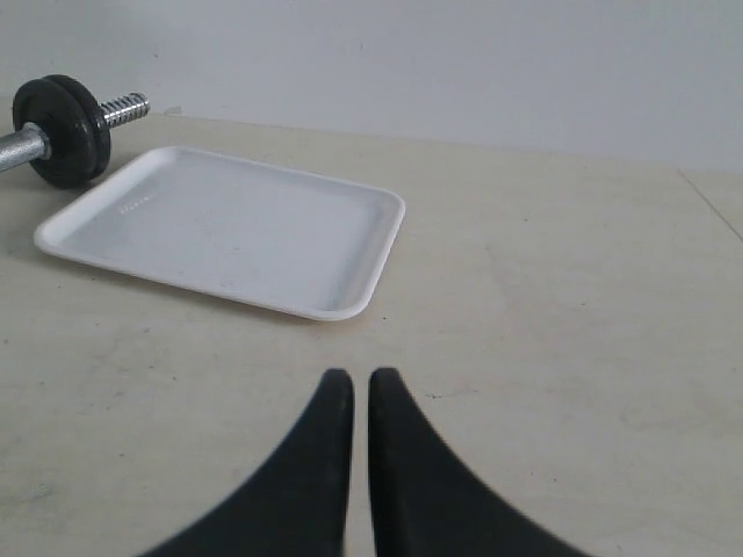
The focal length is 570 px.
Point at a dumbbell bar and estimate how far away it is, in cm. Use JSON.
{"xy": [63, 127], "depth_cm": 48.7}
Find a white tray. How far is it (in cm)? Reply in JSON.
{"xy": [295, 243], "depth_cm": 47.2}
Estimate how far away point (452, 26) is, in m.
0.597
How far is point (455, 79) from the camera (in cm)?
62.9
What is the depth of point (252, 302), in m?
0.398
